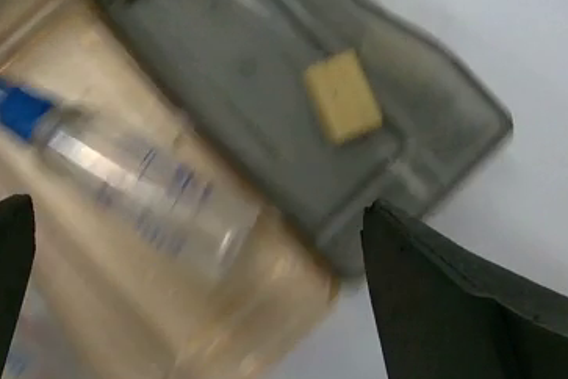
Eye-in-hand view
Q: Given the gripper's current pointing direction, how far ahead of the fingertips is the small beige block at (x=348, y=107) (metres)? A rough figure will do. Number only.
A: 0.09
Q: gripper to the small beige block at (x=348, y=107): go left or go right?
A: right
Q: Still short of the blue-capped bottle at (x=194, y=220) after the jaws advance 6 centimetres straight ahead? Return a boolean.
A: False
